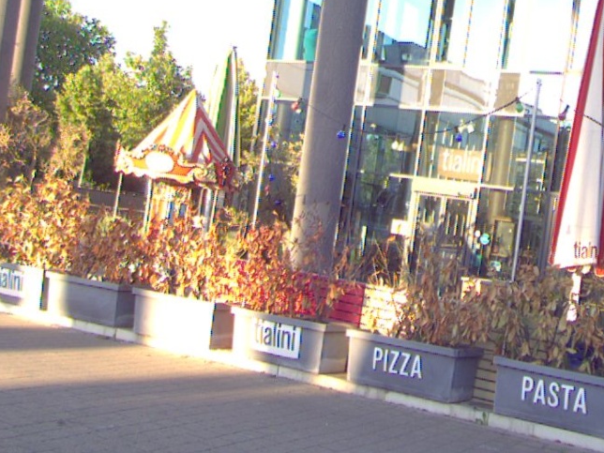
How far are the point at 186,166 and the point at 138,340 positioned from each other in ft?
10.0

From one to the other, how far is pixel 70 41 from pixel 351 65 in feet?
222

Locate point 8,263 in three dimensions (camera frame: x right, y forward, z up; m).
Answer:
(-3.17, 10.57, -0.38)

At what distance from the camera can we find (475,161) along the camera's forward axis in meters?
17.0

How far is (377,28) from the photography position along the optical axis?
1809cm

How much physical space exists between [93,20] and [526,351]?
78.9m

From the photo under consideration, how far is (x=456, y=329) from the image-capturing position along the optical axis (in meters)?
7.16

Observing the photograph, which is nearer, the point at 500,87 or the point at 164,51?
the point at 500,87

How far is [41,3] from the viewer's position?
14.3m

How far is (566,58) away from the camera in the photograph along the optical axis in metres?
15.7

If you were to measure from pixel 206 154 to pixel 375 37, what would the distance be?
7164 millimetres

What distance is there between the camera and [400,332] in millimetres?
7572

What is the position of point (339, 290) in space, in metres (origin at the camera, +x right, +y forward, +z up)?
(0.34, 8.09, -0.54)

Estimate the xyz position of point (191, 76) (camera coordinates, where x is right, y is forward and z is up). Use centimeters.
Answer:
(-366, 3230, 492)

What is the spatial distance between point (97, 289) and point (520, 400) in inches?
177

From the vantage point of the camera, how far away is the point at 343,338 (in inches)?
313

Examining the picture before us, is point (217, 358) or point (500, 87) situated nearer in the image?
point (217, 358)

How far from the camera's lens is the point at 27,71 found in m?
14.2

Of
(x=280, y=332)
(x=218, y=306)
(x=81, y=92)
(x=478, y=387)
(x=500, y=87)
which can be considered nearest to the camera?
(x=478, y=387)

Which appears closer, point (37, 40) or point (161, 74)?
point (37, 40)

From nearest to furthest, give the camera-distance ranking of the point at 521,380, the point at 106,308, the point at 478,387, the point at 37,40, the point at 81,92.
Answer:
the point at 521,380
the point at 478,387
the point at 106,308
the point at 37,40
the point at 81,92

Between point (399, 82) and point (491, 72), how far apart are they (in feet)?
6.36

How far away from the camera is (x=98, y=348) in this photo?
867cm
